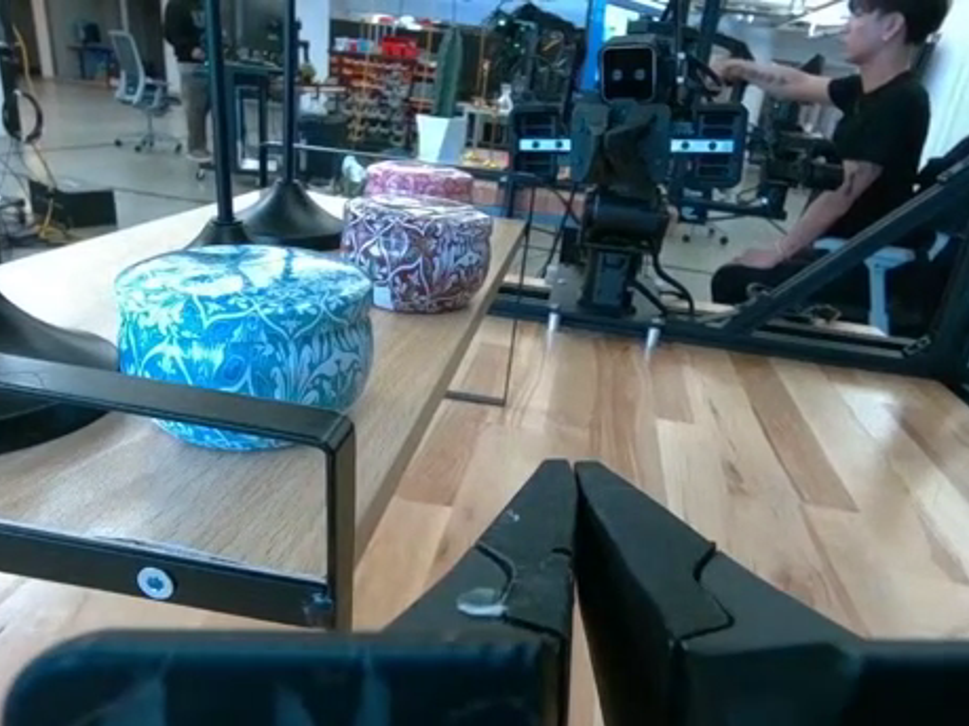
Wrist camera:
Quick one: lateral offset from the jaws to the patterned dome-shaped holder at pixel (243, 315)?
left 74 mm
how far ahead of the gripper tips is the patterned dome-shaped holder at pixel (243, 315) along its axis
64 mm
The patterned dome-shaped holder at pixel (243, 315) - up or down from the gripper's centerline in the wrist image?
up
